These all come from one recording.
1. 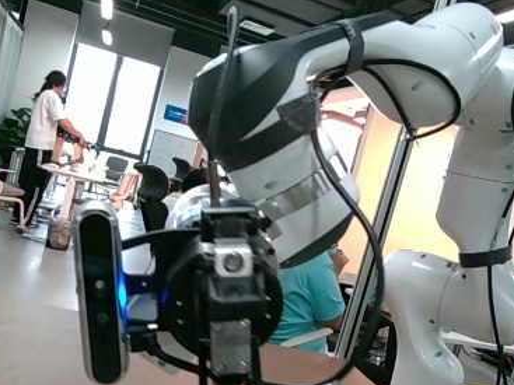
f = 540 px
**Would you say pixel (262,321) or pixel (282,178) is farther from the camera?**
That would be pixel (282,178).

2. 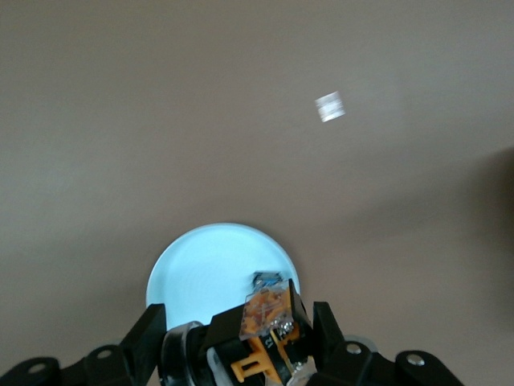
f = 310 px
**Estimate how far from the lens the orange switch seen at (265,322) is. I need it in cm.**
That's 12.9 cm.

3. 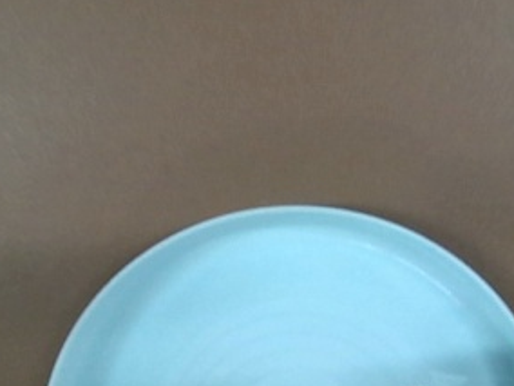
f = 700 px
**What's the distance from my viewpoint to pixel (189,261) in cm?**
Its depth is about 25.6 cm.

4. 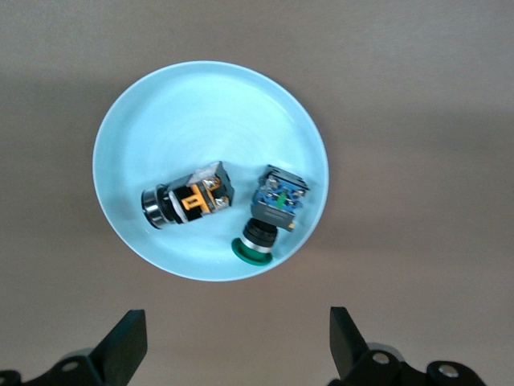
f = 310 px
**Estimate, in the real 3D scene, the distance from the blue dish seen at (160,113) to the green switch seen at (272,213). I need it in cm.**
Straight line: 11.7 cm.

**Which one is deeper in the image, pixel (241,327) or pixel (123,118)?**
Pixel (241,327), by depth.

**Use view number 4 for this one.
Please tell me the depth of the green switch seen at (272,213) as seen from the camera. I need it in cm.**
Looks like 24.7 cm.

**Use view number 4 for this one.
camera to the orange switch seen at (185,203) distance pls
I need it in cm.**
Somewhere near 23.4 cm.

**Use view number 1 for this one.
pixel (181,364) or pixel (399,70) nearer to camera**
Pixel (181,364) is in front.

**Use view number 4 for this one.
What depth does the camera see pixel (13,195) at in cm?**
26.7 cm.

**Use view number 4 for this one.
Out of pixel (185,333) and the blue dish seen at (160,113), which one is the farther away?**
I think pixel (185,333).

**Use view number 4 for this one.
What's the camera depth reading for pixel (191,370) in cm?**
Approximately 35.5 cm.

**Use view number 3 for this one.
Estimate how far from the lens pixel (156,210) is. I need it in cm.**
Around 26.3 cm.

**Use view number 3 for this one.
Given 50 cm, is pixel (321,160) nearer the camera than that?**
Yep

